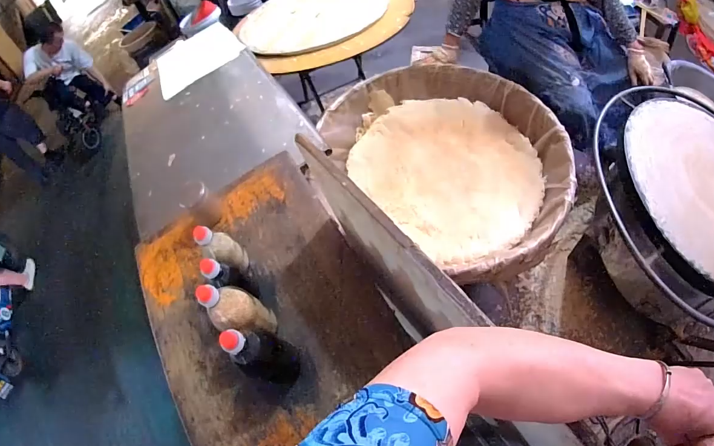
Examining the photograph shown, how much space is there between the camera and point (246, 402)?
0.565m

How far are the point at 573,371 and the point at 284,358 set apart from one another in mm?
469

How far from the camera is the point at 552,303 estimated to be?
3.659 ft

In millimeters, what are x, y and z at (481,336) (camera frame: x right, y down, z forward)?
(101, 90, 277)

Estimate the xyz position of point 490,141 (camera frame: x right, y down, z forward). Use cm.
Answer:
(43.3, -26.8, 113.9)

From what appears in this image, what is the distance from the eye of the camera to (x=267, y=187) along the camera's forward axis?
0.787m

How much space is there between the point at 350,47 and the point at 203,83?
52.0cm

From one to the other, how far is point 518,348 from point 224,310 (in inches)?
16.00

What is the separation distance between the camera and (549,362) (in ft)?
0.829

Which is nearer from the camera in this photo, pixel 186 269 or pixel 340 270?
pixel 340 270

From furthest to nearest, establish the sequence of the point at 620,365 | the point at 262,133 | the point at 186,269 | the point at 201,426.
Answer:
the point at 262,133 → the point at 186,269 → the point at 201,426 → the point at 620,365

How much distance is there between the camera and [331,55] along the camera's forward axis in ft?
3.832

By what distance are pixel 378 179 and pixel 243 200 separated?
477 millimetres

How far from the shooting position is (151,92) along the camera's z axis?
4.028 ft

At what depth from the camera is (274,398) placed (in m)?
0.563

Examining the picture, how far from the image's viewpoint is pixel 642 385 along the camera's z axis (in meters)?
0.238

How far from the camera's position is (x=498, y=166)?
1085 mm

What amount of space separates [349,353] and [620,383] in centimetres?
41.7

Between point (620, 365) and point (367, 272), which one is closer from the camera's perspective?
point (620, 365)

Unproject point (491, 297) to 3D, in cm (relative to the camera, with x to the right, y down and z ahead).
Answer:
(46.8, 25.5, 121.2)

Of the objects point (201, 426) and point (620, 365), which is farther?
point (201, 426)

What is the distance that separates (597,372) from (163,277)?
2.565 feet

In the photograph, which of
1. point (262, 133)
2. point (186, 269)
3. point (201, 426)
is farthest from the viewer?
point (262, 133)
